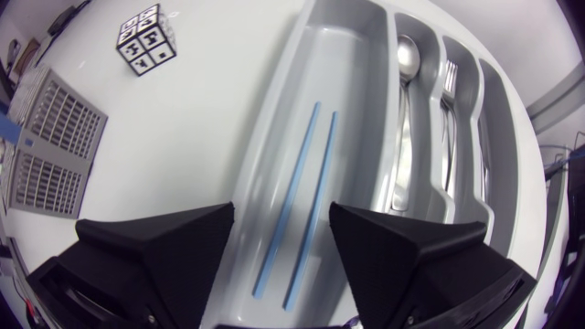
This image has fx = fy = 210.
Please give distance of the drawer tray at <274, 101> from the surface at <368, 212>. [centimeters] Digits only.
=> 8.8
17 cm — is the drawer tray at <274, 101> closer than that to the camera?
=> yes
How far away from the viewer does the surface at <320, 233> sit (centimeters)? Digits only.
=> 15.4
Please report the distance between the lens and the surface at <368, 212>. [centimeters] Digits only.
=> 8.3
